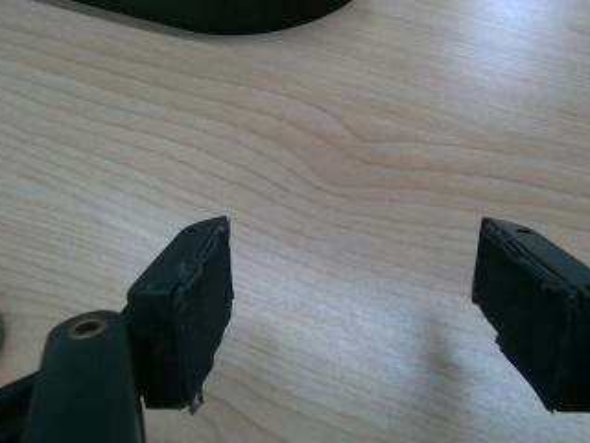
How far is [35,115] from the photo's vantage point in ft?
0.616

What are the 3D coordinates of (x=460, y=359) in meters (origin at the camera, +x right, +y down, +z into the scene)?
(0.049, 0.041, 0.117)

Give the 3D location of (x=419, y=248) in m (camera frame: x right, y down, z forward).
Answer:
(0.043, 0.009, 0.137)

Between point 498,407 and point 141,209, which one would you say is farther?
point 141,209

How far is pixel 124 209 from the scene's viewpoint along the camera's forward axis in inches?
6.16

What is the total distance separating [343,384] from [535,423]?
54 millimetres

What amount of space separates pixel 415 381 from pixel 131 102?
0.542 ft

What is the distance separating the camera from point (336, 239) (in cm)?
14.1

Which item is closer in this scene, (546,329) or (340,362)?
(546,329)

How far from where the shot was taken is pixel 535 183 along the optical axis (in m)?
0.146

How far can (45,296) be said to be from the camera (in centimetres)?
14.1

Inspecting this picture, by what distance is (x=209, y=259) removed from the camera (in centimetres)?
8.2

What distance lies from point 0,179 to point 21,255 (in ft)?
0.135

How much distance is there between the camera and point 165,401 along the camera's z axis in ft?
0.234

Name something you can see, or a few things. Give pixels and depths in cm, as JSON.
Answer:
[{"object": "wooden tabletop", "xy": [408, 119], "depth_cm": 16.8}]

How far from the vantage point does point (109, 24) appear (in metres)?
0.220

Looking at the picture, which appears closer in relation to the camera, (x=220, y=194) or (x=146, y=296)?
(x=146, y=296)

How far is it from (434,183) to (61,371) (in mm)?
131
